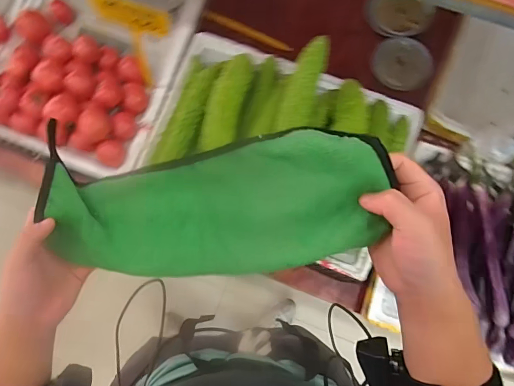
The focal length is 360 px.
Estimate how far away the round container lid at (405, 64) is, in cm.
95.3
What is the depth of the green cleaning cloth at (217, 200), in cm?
35.2
